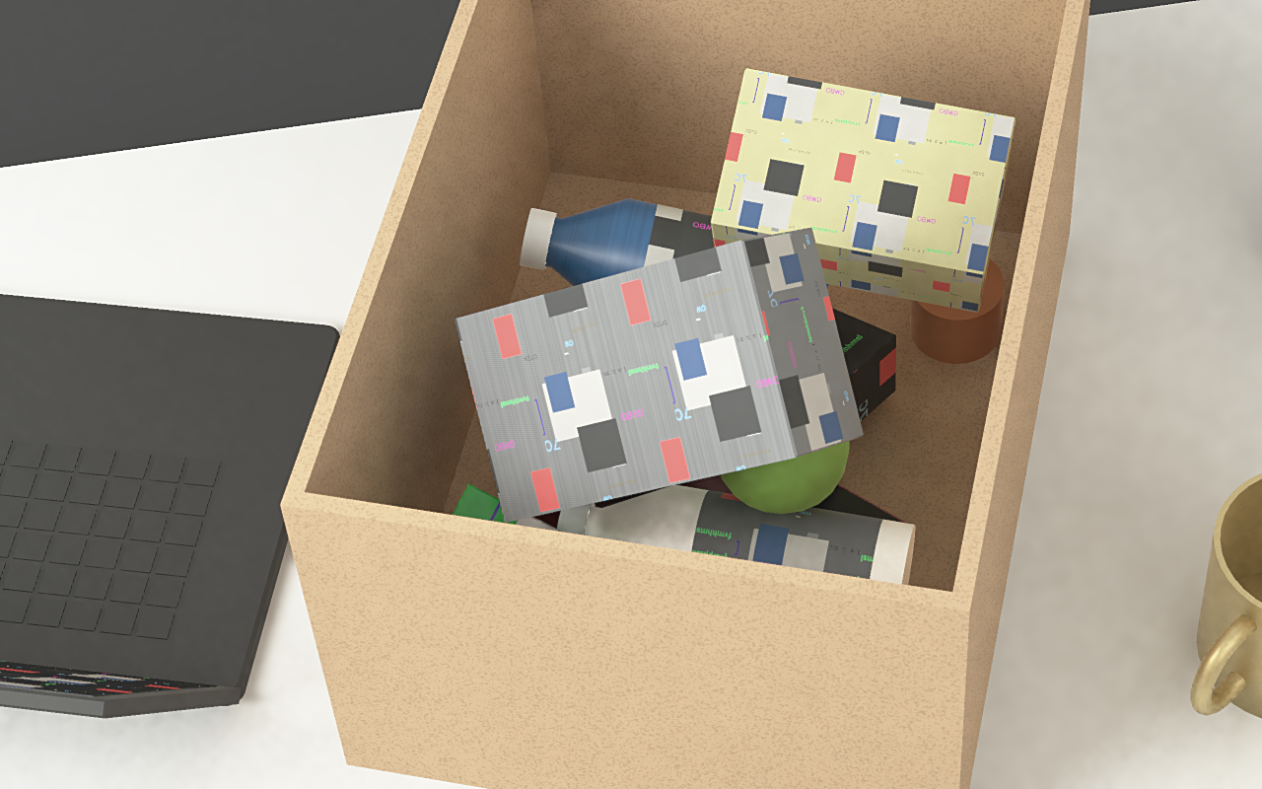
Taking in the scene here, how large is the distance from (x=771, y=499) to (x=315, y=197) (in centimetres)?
42.2

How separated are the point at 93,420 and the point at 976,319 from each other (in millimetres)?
469

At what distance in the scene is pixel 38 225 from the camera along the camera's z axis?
171.3cm

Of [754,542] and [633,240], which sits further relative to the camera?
[633,240]

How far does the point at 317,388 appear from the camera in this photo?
161.6 centimetres

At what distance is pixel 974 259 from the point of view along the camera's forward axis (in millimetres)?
1443

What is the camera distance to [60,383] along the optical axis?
5.341 feet

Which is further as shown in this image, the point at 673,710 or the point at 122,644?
the point at 122,644

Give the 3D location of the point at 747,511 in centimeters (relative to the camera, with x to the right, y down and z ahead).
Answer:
(5.5, 5.5, 143.8)

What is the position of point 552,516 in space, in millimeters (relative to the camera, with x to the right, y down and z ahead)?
(-40, 62, 1534)

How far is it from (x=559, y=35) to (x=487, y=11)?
0.111m

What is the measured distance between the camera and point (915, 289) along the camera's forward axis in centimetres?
148.7

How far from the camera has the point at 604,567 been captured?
1.295 m

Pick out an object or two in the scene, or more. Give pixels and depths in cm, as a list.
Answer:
- mug (1232, 609): 142.8 cm

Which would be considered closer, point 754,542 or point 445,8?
point 754,542

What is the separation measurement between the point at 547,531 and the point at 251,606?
28.7 cm

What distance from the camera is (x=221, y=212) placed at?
1.712m

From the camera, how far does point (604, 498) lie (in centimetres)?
136.5
